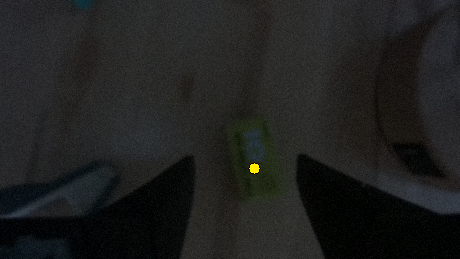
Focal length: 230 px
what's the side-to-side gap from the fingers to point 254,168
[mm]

right 5

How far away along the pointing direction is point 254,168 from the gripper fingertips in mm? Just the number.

27

